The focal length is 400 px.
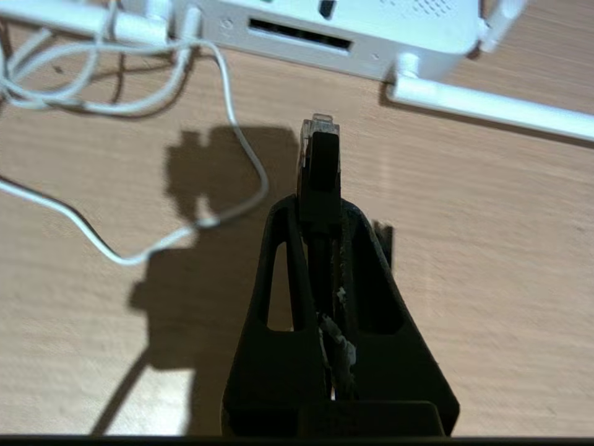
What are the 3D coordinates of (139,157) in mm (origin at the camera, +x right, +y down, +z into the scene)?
(-78, -33, 195)

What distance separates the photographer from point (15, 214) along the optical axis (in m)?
0.178

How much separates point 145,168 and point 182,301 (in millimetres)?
68

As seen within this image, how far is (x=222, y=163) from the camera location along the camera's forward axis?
0.668 feet

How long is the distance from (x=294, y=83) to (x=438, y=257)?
124 mm

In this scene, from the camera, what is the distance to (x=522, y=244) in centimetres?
23.5

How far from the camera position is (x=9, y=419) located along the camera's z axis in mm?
160

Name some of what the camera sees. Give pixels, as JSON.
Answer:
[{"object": "clear connector", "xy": [323, 126]}]

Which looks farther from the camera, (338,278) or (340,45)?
(340,45)

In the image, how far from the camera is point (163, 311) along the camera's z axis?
18.0 cm

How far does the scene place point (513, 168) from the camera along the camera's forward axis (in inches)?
9.59

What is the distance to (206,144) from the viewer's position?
0.204 meters

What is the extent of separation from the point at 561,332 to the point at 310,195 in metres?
0.196

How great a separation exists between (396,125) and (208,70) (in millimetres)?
108

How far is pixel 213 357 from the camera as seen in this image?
17.9cm

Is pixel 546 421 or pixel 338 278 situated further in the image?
pixel 546 421

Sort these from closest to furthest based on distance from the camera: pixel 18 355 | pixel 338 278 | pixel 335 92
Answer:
pixel 338 278, pixel 18 355, pixel 335 92

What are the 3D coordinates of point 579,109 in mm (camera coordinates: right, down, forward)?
(180, -73, 262)
